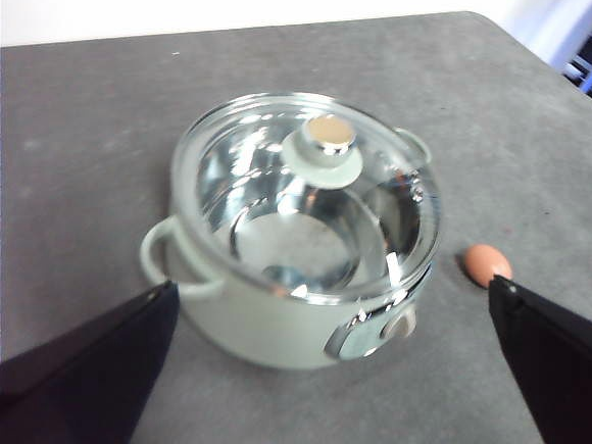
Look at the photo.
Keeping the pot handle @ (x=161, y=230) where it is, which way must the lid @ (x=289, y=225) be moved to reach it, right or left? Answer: Left.
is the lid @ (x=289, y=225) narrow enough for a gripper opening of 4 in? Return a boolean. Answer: False
